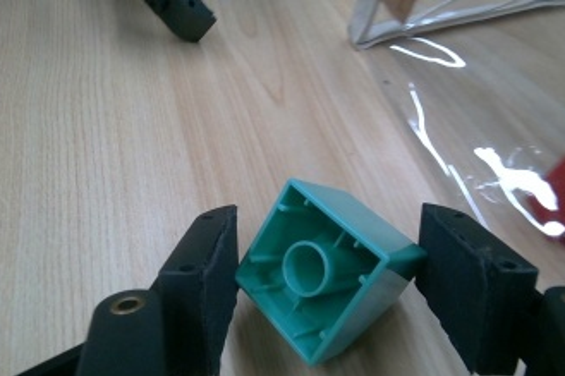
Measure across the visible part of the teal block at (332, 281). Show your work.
True span: about 3.3 cm
Edge pixels: (261, 228), (377, 315)
Span in pixels = sqrt((377 - 261)^2 + (315 - 228)^2) = 145 px
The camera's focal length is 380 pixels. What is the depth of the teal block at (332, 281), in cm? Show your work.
Distance from the camera = focal length * true span / span in pixels = 380 * 3.3 / 145 = 8.6 cm
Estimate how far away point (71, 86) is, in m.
0.165
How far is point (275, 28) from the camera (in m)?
0.188
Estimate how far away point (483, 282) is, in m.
0.068
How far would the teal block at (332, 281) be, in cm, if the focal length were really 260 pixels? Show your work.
Distance from the camera = focal length * true span / span in pixels = 260 * 3.3 / 145 = 5.9 cm
